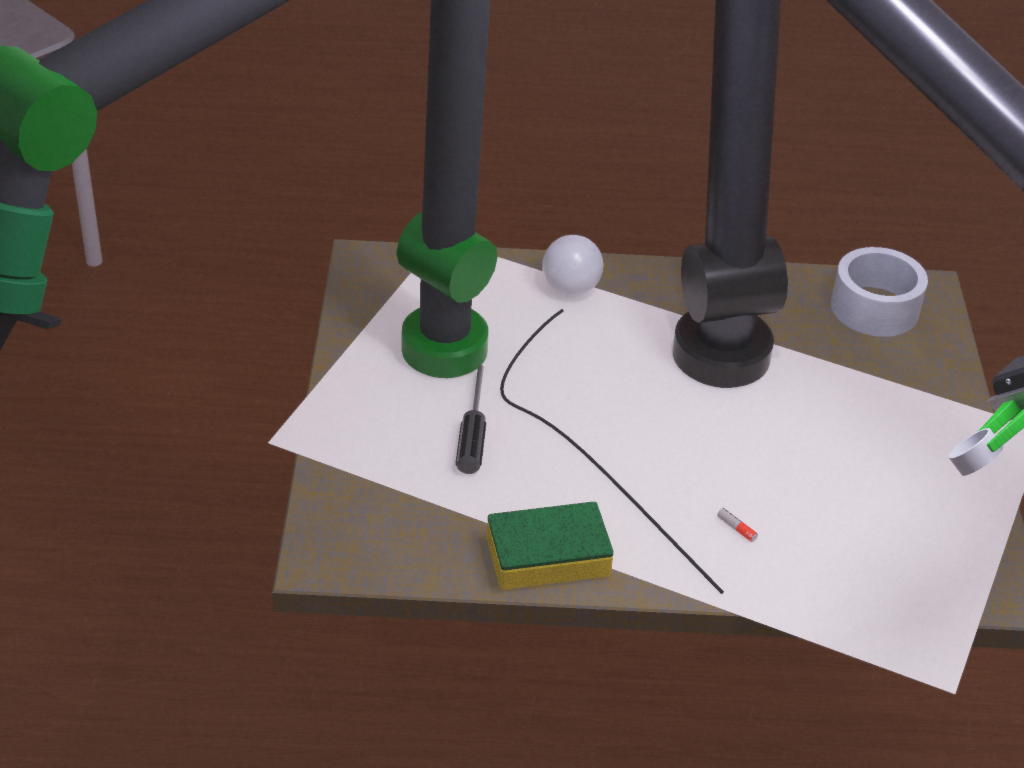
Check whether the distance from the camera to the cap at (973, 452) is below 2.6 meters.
yes

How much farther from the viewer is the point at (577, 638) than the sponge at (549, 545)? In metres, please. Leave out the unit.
0.93

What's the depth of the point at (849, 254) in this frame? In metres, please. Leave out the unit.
1.92

